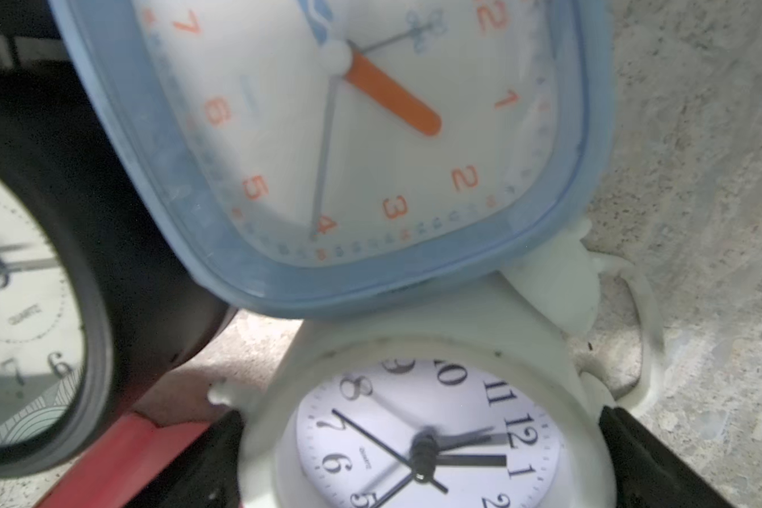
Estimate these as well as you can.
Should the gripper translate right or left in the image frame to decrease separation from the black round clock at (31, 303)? Left
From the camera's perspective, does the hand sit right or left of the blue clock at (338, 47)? Right
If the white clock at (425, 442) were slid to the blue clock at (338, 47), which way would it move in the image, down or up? Up
